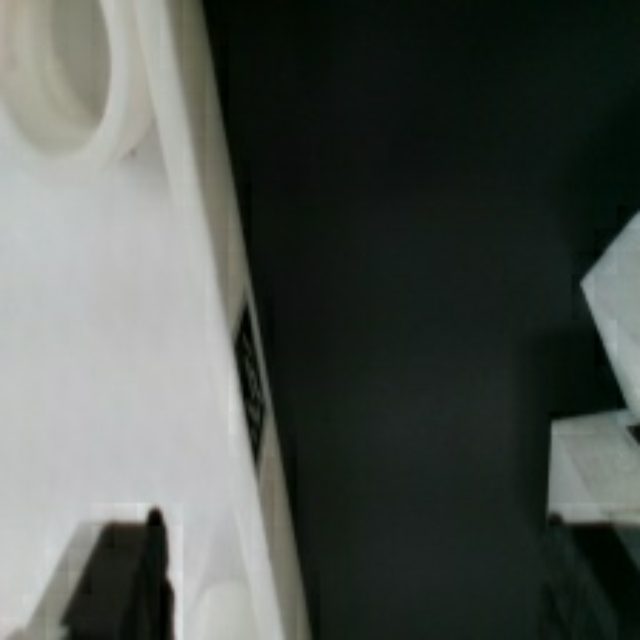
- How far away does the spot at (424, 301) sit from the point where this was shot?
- About 13.4 cm.
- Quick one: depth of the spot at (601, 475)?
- About 12.5 cm.
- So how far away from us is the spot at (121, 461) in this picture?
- About 14.1 cm.
